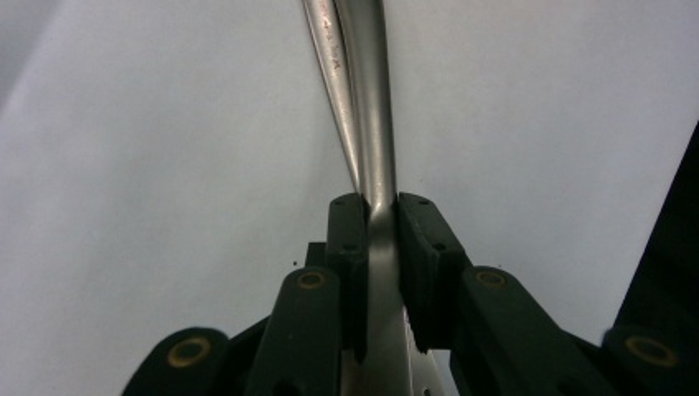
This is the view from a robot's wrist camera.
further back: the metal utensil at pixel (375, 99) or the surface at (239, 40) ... The surface at (239, 40).
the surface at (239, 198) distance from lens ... 0.130m.
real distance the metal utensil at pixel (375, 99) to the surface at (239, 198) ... 0.063m.
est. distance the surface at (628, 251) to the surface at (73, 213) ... 0.207m.
